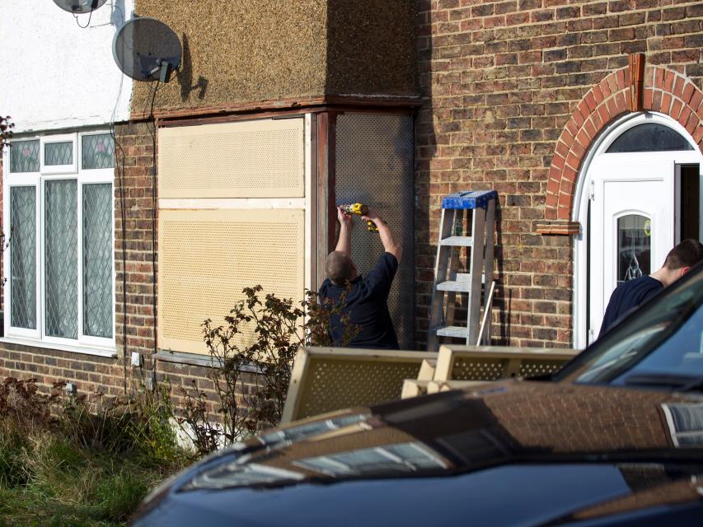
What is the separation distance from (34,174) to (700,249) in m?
11.9

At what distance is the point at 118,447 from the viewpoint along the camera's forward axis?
20.0 metres

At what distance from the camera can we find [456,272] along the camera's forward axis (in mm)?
18147

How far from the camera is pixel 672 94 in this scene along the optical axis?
15.5 meters

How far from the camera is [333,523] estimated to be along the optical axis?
4.62 m

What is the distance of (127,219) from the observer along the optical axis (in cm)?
2234

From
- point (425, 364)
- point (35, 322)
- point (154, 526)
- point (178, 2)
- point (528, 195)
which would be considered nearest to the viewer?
point (154, 526)

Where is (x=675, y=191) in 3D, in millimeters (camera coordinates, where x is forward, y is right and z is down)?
(15805, 2207, -491)

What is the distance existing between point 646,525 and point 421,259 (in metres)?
14.3

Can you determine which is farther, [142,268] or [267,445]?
[142,268]

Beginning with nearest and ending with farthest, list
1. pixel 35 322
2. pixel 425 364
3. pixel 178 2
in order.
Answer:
pixel 425 364 < pixel 178 2 < pixel 35 322

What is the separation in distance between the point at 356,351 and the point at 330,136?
843cm

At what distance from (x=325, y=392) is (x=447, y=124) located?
8.54 meters

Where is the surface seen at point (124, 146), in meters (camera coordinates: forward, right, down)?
(22.33, -2.19, -1.13)

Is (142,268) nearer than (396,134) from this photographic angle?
No

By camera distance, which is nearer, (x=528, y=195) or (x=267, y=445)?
(x=267, y=445)

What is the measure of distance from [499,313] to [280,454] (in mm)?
11983

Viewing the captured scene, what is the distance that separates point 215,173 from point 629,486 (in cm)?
1582

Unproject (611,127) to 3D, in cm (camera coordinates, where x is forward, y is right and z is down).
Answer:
(1634, 183, -96)

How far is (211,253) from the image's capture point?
2041cm

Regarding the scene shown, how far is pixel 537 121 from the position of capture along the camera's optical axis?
17.0 meters

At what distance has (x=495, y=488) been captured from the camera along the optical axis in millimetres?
4682

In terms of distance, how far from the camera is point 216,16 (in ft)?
65.7
